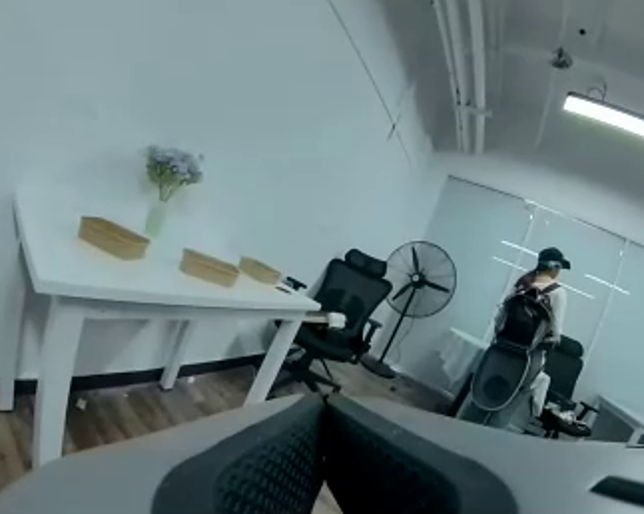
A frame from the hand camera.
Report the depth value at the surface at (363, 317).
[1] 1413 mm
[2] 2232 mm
2
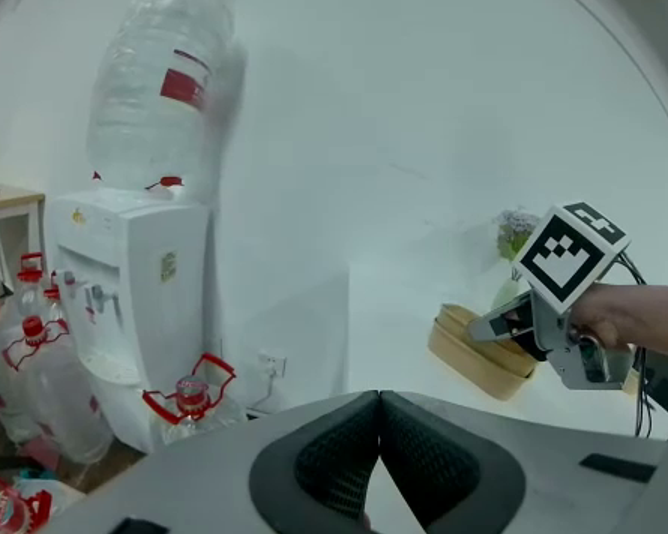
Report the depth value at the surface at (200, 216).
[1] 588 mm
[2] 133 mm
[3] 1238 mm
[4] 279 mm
1
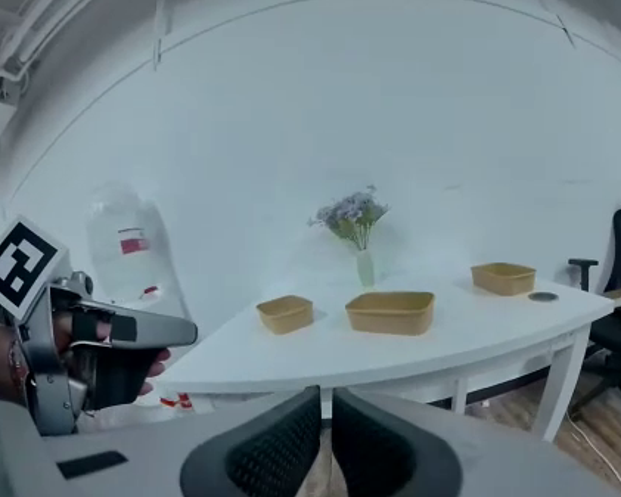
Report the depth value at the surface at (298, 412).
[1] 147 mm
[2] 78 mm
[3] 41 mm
2
